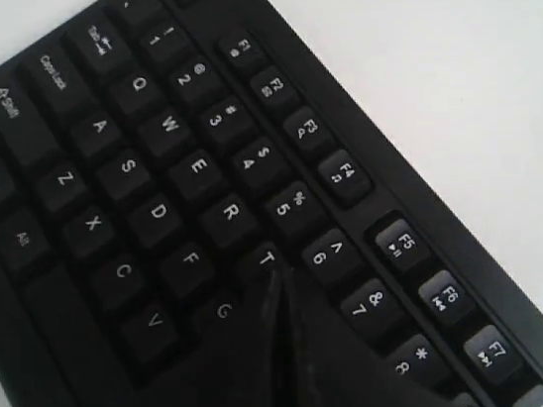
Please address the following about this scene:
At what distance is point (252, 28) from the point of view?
172 mm

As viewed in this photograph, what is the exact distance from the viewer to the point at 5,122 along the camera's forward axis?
0.558 ft

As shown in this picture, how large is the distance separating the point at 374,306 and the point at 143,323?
0.226 feet

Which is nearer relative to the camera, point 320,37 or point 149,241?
point 149,241

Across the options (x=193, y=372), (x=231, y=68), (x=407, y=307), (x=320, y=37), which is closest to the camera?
(x=193, y=372)

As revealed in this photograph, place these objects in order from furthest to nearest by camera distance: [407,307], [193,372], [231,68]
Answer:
[231,68] > [407,307] > [193,372]

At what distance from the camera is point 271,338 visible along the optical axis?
85 mm

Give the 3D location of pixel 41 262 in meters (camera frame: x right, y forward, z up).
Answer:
(-0.073, 0.157, -0.019)

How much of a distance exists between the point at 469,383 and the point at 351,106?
0.297ft

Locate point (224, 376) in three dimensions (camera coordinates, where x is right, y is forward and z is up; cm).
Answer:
(-0.7, 6.9, -2.4)

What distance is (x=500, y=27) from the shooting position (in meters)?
0.187

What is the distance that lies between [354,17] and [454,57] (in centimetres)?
4.1

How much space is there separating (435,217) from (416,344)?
38 millimetres

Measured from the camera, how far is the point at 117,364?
0.147 metres

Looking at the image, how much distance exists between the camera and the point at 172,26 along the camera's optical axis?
174 mm

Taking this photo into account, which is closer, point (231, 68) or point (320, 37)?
point (231, 68)

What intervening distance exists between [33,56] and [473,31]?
16.4 centimetres

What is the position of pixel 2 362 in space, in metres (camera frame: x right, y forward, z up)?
(-0.085, 0.156, -0.050)

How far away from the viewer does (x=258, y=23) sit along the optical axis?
17.3 cm

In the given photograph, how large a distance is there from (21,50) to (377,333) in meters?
0.168

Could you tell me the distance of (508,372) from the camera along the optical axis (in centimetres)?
13.6

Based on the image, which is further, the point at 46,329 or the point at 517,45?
the point at 517,45

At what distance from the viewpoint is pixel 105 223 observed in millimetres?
157
